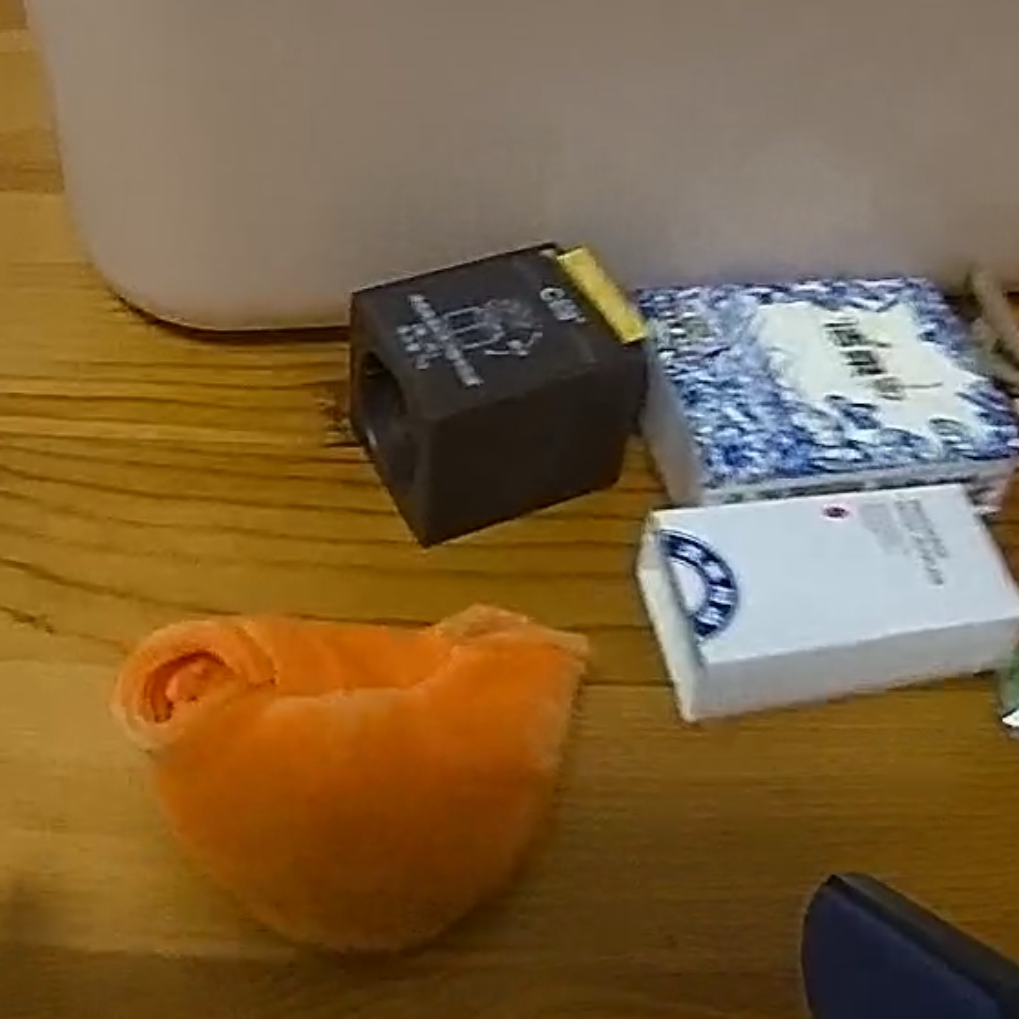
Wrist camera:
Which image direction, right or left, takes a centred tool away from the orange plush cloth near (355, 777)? right
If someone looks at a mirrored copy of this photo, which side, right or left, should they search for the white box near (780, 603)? left
